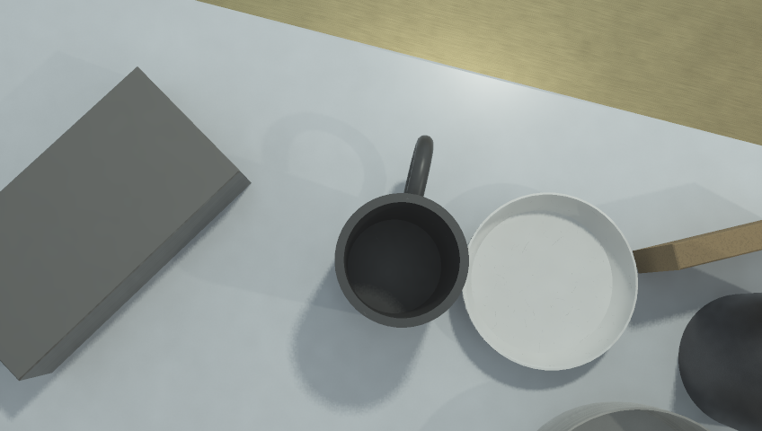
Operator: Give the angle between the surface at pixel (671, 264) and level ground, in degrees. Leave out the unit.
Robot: 90
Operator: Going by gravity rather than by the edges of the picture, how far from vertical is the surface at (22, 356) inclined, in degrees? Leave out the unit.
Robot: 90
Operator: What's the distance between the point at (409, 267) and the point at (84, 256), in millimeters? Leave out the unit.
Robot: 195
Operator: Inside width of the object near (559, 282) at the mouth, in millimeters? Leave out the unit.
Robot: 107
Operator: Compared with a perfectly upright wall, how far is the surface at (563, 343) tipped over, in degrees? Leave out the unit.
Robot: 90
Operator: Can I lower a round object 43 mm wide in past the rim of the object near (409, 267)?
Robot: yes
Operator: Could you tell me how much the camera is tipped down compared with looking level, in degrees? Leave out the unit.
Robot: 84
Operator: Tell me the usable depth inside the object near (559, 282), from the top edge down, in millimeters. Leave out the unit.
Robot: 21
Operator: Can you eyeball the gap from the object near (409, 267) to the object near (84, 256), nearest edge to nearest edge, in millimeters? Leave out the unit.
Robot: 72
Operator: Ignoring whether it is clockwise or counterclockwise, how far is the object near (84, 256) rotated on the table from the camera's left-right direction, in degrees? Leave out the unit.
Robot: 45
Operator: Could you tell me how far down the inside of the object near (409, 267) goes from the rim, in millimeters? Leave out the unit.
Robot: 84
